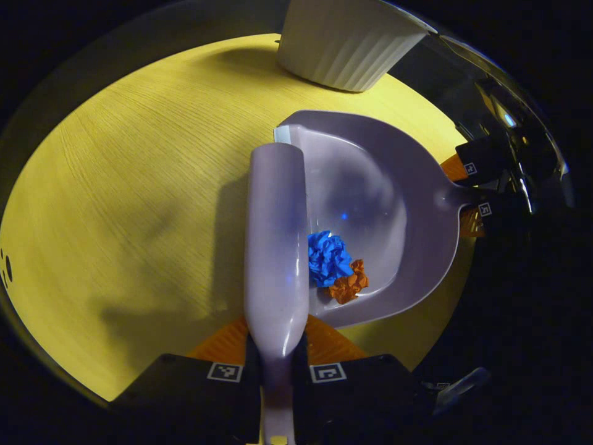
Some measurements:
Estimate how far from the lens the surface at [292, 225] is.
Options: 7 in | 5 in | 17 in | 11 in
5 in

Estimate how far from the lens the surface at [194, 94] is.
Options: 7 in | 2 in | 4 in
7 in

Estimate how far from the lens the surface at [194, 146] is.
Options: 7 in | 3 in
7 in

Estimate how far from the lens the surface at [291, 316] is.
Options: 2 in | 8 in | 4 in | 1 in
4 in

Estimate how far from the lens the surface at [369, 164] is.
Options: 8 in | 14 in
8 in

